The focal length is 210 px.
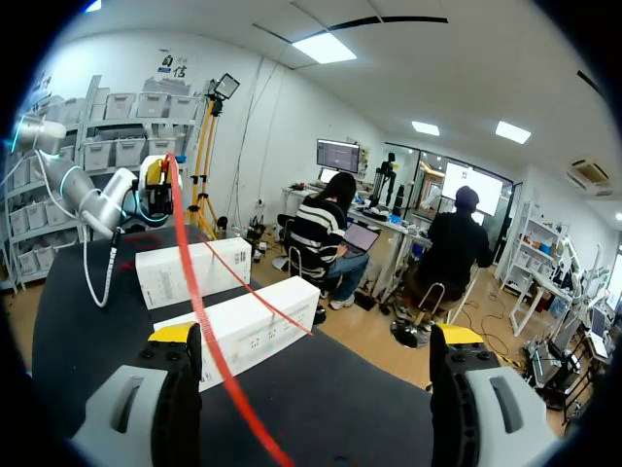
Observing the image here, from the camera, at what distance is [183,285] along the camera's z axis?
0.367 m

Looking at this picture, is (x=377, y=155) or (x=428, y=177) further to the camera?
(x=377, y=155)

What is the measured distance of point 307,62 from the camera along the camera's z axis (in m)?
2.187

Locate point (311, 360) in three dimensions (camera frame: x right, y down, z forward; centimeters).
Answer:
(-0.9, 22.1, 32.5)

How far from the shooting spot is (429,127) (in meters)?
3.519

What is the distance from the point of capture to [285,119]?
280.6 cm

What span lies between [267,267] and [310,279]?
3.320 ft

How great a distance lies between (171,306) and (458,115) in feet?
13.321

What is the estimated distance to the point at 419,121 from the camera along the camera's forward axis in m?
3.458

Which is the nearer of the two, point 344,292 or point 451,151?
point 344,292

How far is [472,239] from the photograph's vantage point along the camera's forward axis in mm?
1051

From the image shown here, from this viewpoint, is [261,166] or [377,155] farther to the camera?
[377,155]

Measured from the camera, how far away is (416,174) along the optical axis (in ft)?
16.361

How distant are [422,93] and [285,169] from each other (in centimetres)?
258.8

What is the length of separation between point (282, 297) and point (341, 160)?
236.4cm

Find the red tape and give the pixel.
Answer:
(209, 341)

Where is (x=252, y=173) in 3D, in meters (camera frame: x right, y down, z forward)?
(-0.927, -0.933, 2.766)

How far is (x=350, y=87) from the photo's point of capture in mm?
2847
